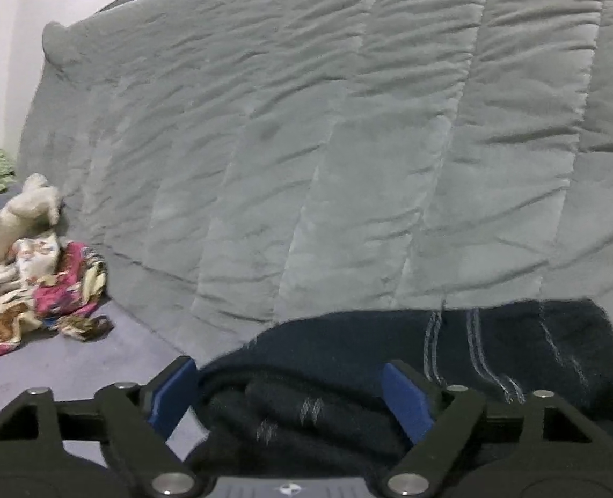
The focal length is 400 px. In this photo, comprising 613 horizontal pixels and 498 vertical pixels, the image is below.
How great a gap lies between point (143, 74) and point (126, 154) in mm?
170

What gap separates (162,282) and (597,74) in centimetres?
66.7

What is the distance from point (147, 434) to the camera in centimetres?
7.2

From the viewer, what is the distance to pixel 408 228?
0.422 meters

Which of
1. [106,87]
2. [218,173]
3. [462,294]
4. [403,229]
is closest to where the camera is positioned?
[462,294]

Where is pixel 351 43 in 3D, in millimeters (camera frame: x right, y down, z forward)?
(60, -266, 470)

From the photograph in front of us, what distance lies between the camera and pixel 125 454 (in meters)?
0.062

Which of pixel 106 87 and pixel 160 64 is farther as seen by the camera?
pixel 106 87

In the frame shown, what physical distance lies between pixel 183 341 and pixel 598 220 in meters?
0.558

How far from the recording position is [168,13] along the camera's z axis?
0.678 m

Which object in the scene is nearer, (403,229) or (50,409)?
(50,409)

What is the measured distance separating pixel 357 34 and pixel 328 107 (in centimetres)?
11.0

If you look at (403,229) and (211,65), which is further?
(211,65)

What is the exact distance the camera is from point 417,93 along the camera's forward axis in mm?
424

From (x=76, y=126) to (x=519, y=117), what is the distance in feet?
3.105

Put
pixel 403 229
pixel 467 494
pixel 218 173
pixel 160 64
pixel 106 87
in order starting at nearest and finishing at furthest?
pixel 467 494
pixel 403 229
pixel 218 173
pixel 160 64
pixel 106 87

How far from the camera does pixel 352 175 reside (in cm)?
46.5

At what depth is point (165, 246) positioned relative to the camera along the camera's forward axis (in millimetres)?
626

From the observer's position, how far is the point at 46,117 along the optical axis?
978 mm

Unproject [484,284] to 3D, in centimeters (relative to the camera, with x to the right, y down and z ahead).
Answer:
(17.1, 3.3, 35.7)

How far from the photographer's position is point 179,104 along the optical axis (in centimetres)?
63.7

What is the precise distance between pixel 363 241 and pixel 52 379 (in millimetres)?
449

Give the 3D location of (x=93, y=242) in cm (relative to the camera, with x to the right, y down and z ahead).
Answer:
(-43.1, -1.8, 73.4)
